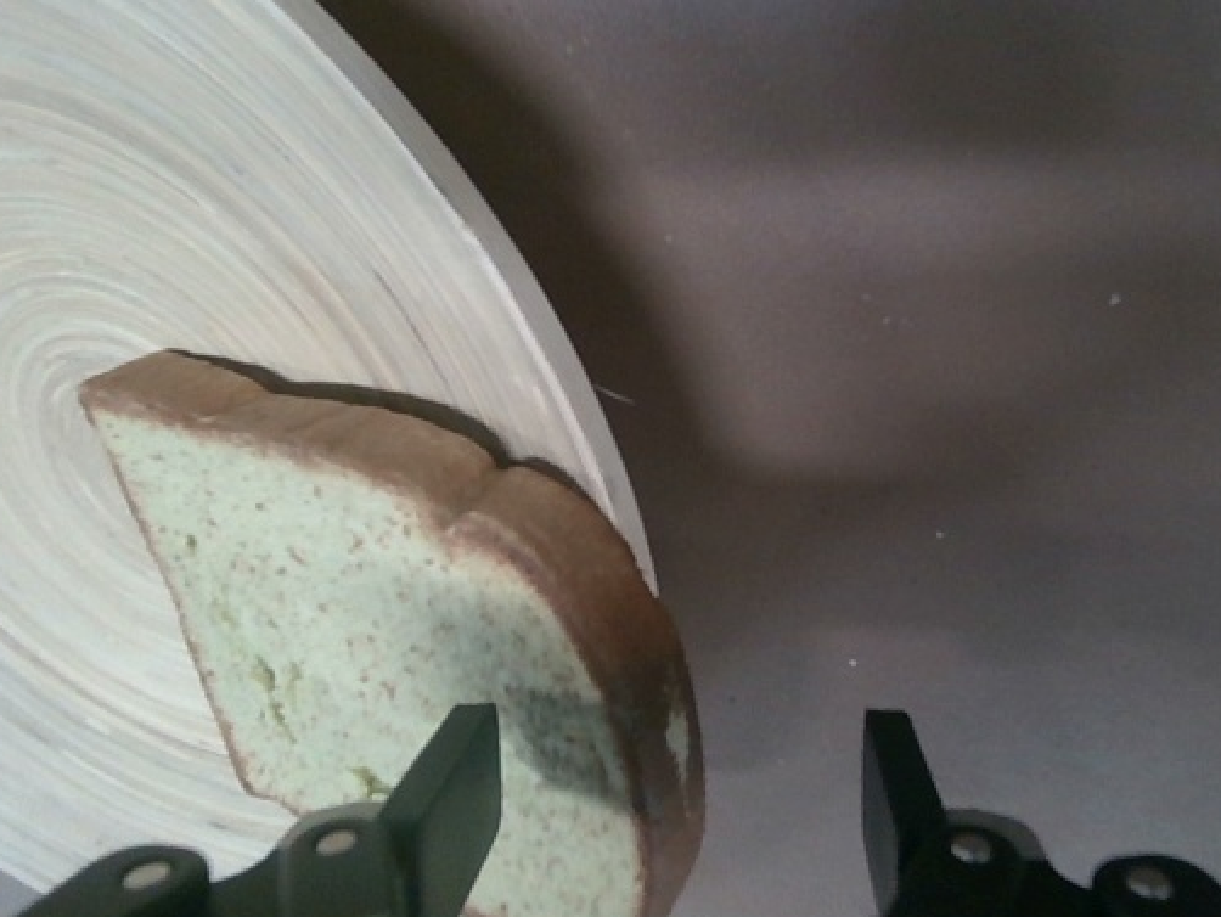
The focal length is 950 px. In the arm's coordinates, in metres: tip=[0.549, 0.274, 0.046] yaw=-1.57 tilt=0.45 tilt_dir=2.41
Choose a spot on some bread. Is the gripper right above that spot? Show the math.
Bread: at (366, 577)
Spot straight below the gripper: (686, 755)
Offset right in the image ≈ -0.060 m
Offset up in the image ≈ 0.026 m
Image right, in the arm's axes = (cos(yaw), sin(yaw)) = (cos(-1.57), sin(-1.57)) = (0.001, -1.000)
Image up, in the arm's axes = (-sin(yaw), cos(yaw)) = (1.000, 0.001)
Move = offset right × image right + offset up × image up = -0.060 × (0.001, -1.000) + 0.026 × (1.000, 0.001) = (0.026, 0.060) m
Target = tip + move = (0.549, 0.274) + (0.026, 0.060) = (0.575, 0.334) m
Distance to move = √(0.026² + 0.060²) = 0.065 m
Lined up (within 0.02 m)? 0.065 ≥ 0.02, so no
